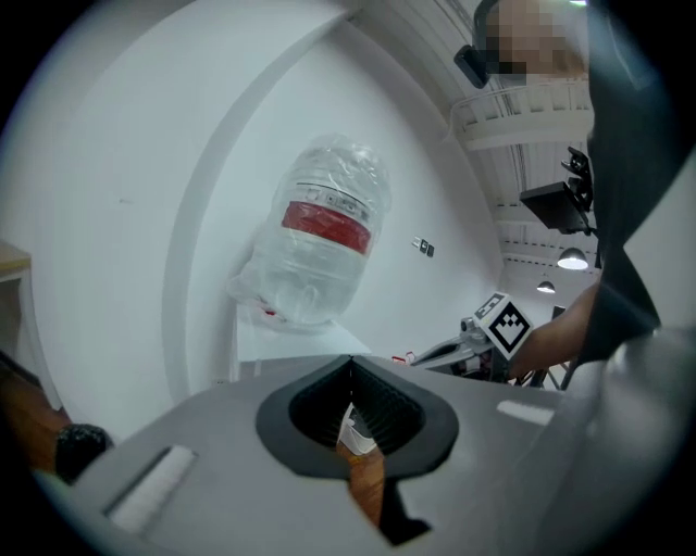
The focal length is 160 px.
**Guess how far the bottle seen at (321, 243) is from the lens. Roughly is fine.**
13 inches

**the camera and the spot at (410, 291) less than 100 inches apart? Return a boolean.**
true

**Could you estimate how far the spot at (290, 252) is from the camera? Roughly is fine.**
12 inches

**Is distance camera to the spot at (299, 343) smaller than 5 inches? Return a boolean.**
false

